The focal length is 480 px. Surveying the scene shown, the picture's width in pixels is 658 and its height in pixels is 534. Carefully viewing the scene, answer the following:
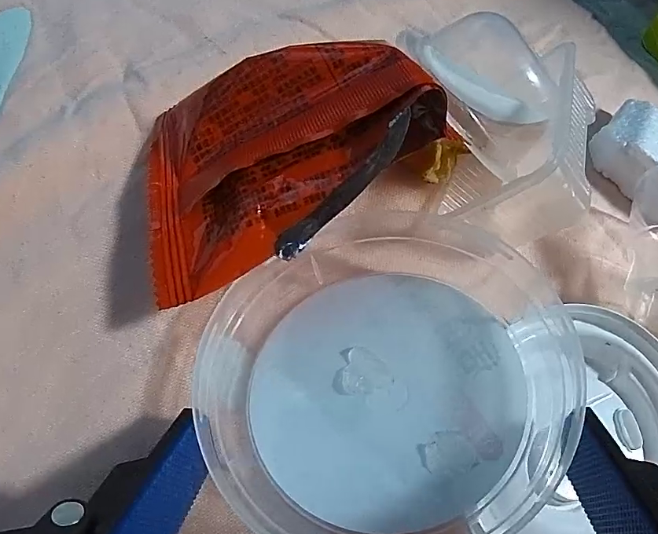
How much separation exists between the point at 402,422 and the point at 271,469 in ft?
0.107

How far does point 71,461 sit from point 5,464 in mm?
23

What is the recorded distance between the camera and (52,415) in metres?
0.116

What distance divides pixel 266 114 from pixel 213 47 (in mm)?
88

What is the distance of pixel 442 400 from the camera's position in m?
0.108

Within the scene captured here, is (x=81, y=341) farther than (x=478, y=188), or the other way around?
(x=478, y=188)

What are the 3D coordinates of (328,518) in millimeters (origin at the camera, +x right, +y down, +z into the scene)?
(-1, 57, 99)

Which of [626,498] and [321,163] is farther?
[321,163]

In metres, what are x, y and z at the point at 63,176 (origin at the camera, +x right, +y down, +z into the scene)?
(-0.095, -0.032, 0.152)

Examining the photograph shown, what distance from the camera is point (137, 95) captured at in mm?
174

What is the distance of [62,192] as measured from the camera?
149 millimetres

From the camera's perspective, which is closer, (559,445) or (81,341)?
(559,445)

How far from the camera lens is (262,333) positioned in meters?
0.123

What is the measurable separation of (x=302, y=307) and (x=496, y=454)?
60mm

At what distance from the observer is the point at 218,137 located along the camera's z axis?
0.454 feet

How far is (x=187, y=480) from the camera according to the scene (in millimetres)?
101

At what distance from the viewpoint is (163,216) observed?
0.133 m
